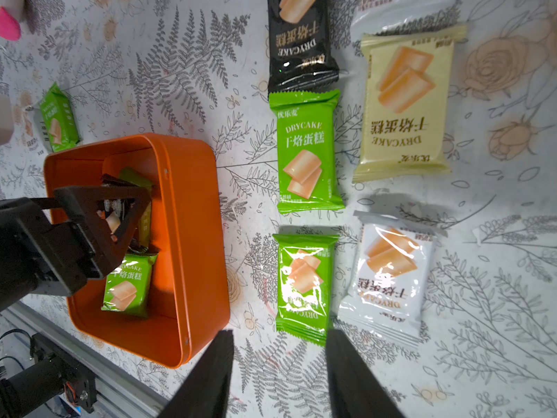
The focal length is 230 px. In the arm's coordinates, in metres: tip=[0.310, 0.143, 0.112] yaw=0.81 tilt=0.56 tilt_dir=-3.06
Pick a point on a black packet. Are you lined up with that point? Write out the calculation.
Black packet: pixel (302, 64)
Going straight down, the gripper lands at: (329, 272)
Gap right in the image ~ -0.021 m
Gap up in the image ~ 0.135 m
Image right, in the arm's axes = (cos(yaw), sin(yaw)) = (cos(0.81), sin(0.81)) = (0.689, 0.724)
Image up, in the arm's axes = (-sin(yaw), cos(yaw)) = (-0.724, 0.689)
Move = gap right * image right + gap up * image up = -0.021 * (0.689, 0.724) + 0.135 * (-0.724, 0.689) = (-0.112, 0.078) m
Target = tip + move = (0.310, 0.143) + (-0.112, 0.078) = (0.198, 0.221) m
Distance to move = sqrt((-0.112)**2 + 0.078**2) = 0.136 m
Lined up (within 0.02 m)? 0.136 >= 0.02, so no
